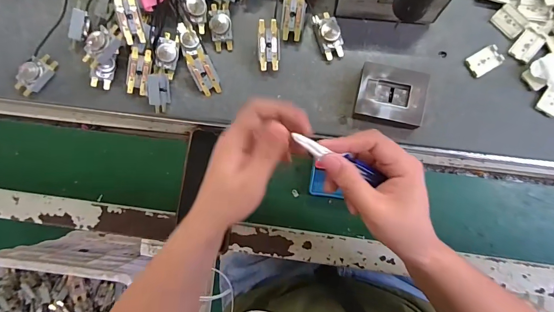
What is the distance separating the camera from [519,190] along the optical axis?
17.71 inches

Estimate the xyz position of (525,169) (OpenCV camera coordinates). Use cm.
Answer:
(32.9, 1.8, 45.8)

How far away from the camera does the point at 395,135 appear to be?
439 mm

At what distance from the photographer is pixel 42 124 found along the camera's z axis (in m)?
0.504

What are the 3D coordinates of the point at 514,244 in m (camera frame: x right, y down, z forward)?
(0.308, 0.115, 0.449)

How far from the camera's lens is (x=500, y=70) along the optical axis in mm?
428

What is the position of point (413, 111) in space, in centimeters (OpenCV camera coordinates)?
(16.2, -5.2, 41.1)

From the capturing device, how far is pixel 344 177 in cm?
28.0

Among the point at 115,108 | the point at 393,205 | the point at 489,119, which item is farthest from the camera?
the point at 115,108

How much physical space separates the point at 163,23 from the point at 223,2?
8.2 cm

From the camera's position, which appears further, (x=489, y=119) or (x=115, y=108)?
(x=115, y=108)

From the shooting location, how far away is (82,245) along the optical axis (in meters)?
0.778

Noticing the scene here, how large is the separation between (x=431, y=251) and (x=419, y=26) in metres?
0.295

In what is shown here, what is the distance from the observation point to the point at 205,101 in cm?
45.4

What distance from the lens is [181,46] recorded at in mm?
440

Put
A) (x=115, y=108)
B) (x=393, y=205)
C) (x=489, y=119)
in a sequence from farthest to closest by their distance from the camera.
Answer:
1. (x=115, y=108)
2. (x=489, y=119)
3. (x=393, y=205)

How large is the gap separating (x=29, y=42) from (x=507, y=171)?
67.2cm

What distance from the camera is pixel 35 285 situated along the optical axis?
0.662 meters

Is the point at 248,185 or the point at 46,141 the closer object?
the point at 248,185

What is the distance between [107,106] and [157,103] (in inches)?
3.55

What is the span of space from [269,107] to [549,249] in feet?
1.386

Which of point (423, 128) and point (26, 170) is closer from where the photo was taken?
point (423, 128)

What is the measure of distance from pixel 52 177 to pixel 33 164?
0.032 metres
